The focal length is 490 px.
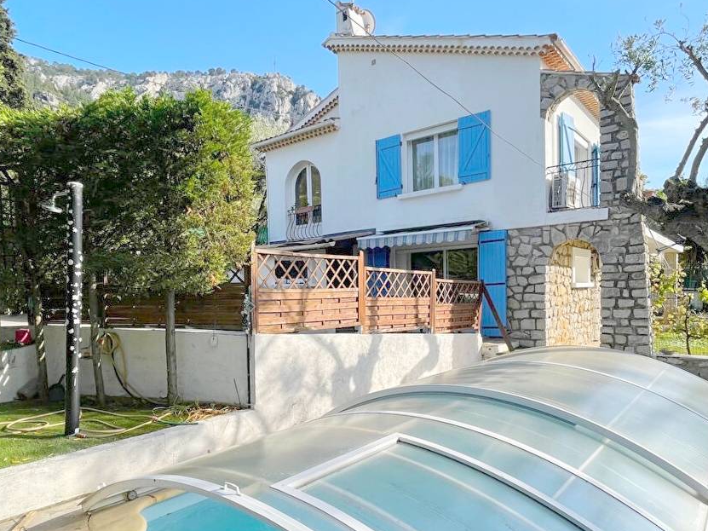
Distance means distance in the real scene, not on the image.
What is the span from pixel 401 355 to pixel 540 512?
25.0ft

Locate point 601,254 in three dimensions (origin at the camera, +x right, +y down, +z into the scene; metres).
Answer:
(6.59, -0.22, 13.38)

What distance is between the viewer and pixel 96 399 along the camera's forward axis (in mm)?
8543

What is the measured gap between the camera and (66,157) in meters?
7.69

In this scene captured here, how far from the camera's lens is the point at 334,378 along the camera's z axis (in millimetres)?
9064

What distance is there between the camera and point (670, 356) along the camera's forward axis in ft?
40.2

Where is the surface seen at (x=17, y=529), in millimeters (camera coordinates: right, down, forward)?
(-3355, 2638, 4582)

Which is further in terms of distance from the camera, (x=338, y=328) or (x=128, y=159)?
(x=338, y=328)

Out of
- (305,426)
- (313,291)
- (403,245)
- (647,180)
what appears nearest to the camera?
(305,426)

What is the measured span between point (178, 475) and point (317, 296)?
229 inches

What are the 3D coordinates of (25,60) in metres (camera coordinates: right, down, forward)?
(-20.95, -12.86, 32.55)

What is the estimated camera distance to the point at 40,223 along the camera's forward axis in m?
8.18

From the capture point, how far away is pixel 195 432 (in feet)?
21.7

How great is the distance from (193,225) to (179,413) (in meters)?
2.96

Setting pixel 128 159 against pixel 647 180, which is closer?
pixel 128 159

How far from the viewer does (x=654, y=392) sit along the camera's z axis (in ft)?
20.8

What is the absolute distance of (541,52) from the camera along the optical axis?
14295 millimetres

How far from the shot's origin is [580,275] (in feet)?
57.0

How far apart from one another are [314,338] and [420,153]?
33.1 feet

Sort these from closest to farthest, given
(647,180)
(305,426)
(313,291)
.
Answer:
1. (305,426)
2. (313,291)
3. (647,180)

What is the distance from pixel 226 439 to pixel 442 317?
264 inches

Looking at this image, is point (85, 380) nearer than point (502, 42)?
Yes

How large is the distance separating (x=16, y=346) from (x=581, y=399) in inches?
372
